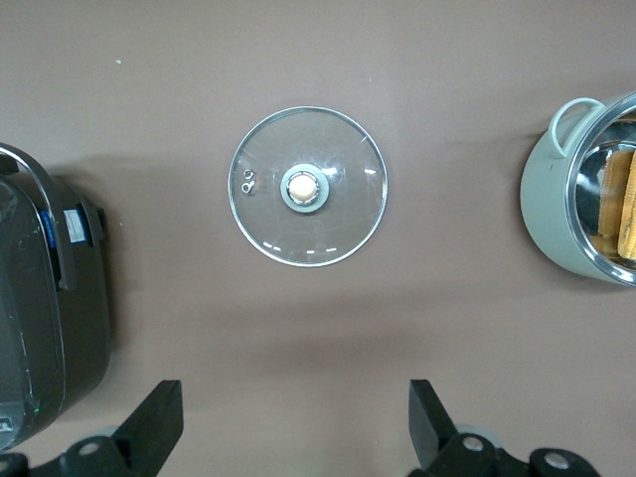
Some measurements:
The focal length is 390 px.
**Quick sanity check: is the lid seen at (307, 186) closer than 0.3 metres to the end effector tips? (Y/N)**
N

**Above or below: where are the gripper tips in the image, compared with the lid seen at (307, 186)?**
below

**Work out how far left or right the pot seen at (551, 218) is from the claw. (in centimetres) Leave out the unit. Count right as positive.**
+30.1

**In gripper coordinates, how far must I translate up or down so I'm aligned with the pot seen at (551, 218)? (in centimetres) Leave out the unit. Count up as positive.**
+6.5

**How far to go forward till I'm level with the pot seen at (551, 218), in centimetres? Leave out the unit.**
32.8

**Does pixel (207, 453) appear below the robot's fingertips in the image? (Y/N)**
Y

